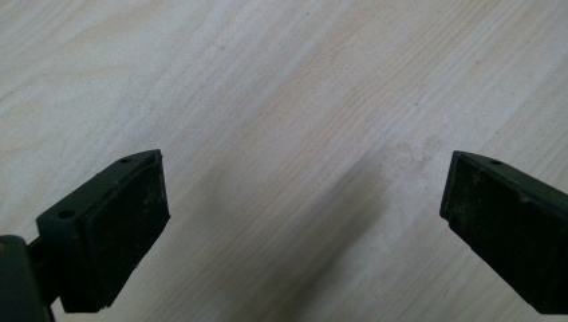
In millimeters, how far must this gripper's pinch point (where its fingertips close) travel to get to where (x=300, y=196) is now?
18

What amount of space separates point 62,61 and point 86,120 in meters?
0.027

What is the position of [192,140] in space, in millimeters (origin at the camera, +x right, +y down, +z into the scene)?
(-39, -9, 122)

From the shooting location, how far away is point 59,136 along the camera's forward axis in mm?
119

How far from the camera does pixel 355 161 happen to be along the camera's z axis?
0.416ft

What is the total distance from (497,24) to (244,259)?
0.157 meters

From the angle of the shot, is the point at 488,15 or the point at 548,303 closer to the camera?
the point at 548,303

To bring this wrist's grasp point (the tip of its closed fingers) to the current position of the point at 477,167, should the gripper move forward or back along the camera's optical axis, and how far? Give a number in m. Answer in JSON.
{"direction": "back", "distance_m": 0.035}

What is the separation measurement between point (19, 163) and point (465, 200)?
16.3 centimetres

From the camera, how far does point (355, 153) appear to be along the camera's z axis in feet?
0.416

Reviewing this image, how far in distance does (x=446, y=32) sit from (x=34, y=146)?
0.185 m

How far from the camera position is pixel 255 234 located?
122 mm

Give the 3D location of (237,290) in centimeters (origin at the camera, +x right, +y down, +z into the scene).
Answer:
(-1.9, 5.4, 12.1)

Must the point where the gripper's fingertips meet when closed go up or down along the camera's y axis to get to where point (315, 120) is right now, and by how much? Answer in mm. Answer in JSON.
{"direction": "up", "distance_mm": 20}

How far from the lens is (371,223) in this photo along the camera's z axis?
0.413 feet

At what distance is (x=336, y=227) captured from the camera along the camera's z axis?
12.5cm

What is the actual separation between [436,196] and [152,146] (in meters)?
0.125

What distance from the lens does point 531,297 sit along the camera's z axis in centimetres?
6.5

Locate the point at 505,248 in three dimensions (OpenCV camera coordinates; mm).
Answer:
(54, 21, 70)

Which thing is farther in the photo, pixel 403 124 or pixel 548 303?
pixel 403 124

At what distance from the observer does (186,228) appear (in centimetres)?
12.0

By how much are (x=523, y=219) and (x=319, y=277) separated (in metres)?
0.079

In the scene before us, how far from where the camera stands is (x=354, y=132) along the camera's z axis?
0.127m

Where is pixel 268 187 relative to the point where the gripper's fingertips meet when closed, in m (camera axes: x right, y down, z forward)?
(-0.016, 0.009, 0.012)
